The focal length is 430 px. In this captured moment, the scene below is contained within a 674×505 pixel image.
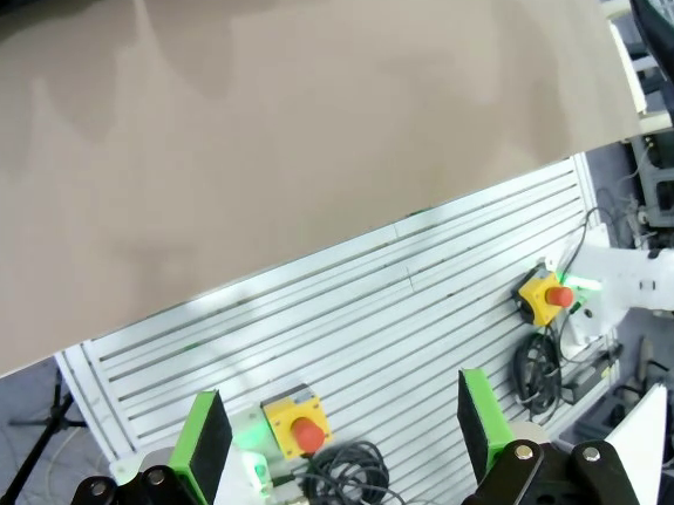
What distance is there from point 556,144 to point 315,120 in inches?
15.88

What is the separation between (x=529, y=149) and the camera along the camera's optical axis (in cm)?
58.2

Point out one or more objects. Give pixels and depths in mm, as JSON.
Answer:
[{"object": "slatted panel", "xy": [404, 323], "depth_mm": 666}]

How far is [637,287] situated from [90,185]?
0.843 m

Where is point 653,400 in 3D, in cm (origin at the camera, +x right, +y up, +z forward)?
(83.0, -37.6, 84.6)

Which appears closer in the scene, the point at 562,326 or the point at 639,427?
the point at 562,326

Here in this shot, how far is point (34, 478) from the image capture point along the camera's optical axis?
1013 mm

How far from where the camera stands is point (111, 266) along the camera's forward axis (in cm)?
38.0

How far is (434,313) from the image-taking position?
2.254ft

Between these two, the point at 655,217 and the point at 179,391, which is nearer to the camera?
the point at 179,391

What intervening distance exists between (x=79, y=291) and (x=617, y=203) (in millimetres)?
2490

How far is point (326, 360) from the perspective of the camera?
0.618m

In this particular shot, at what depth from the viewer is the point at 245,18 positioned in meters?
0.422

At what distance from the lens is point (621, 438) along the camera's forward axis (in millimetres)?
787

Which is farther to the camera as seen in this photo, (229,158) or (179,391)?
(179,391)

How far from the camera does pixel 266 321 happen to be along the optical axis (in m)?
0.584

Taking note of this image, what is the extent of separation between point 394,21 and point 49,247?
48.1 cm

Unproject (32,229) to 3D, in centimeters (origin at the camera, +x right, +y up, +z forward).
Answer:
(-30.3, 2.7, 34.7)
